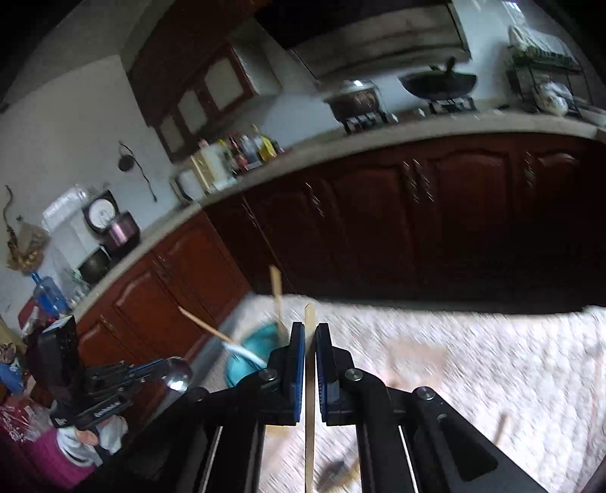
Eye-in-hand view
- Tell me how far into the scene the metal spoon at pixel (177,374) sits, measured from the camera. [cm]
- about 22.7 cm
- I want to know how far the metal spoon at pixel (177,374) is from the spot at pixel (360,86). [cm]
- about 103.3 cm
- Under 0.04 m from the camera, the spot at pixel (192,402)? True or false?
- false
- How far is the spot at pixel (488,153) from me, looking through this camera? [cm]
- about 50.0 cm
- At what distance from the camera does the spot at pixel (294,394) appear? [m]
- about 0.076 m
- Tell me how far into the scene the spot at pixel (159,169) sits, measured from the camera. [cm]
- about 154.0 cm
